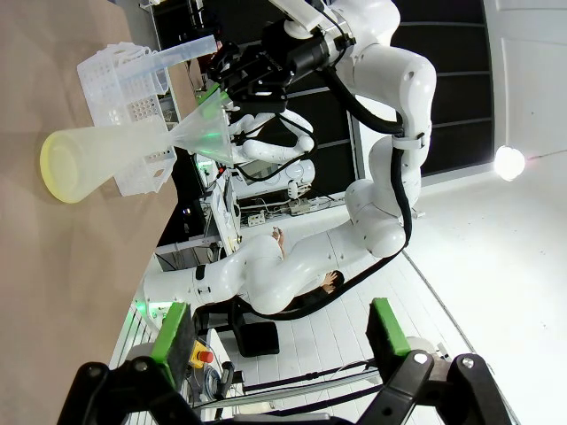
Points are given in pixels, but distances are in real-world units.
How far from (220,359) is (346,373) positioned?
156.8 cm

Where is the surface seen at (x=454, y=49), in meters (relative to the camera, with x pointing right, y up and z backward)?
(2.770, 2.708, -4.114)

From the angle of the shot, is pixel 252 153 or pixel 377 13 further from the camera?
pixel 252 153

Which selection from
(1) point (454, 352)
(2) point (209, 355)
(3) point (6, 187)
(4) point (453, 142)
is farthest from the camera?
(4) point (453, 142)

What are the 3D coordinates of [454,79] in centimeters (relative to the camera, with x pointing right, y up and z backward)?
(281.1, 225.8, -435.1)

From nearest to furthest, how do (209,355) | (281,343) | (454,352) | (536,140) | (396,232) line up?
(396,232) < (209,355) < (454,352) < (281,343) < (536,140)

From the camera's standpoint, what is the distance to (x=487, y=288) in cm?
285.5

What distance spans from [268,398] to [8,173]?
0.880 m

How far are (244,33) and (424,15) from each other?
8.931 feet

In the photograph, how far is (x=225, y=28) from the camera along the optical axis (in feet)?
12.791

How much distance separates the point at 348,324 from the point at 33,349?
3017mm

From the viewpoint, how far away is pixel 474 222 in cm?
385.8

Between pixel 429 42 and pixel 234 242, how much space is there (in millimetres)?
4248

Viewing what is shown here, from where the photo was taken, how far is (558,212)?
3491mm

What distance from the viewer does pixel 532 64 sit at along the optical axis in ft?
11.133

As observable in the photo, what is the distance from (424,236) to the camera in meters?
3.871

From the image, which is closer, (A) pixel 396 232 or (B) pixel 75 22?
(B) pixel 75 22

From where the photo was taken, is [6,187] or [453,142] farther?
[453,142]

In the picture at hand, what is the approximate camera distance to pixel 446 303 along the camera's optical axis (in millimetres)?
2856

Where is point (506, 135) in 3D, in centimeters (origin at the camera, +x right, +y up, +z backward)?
(400.2, 146.8, -461.3)

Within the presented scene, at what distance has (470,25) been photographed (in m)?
3.921

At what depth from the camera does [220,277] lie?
82.7cm

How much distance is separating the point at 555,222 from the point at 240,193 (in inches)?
169.67
